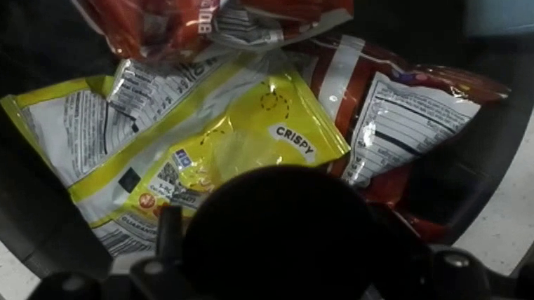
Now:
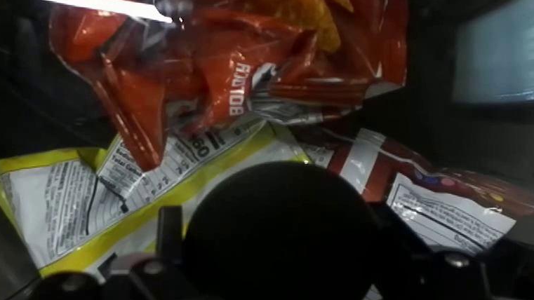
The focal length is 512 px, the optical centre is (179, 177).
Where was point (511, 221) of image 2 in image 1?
[477, 106]
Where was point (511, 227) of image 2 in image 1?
[477, 111]
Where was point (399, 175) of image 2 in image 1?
[378, 73]
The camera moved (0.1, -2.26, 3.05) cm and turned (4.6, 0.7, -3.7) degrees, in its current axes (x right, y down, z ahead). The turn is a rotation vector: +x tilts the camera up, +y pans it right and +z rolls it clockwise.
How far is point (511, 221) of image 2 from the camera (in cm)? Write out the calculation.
Match in image 1: (477, 106)
Lens distortion: small
Without the rotation = (477, 106) rotated by (-4.6, -0.7, 3.7) degrees = (469, 167)
Shift in y = 167 − 221 = -54 px
Pixels from centre = 167 − 177 = -10 px
Depth = (focal length × move down − pixels from centre × move ahead) / shift = (512 × (-2.26) − (-10) × 3.05) / (-54) = (-1157.12 − (-30.5)) / (-54) = -1126.62 / (-54) = 20.9 cm
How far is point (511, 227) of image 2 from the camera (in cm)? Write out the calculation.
Match in image 1: (477, 111)
Lens distortion: small
Without the rotation = (477, 111) rotated by (-4.6, -0.7, 3.7) degrees = (469, 172)
Shift in y = 172 − 227 = -55 px
Pixels from centre = 172 − 177 = -5 px
Depth = (focal length × move down − pixels from centre × move ahead) / shift = (512 × (-2.26) − (-5) × 3.05) / (-55) = (-1157.12 − (-15.25)) / (-55) = -1141.87 / (-55) = 20.8 cm
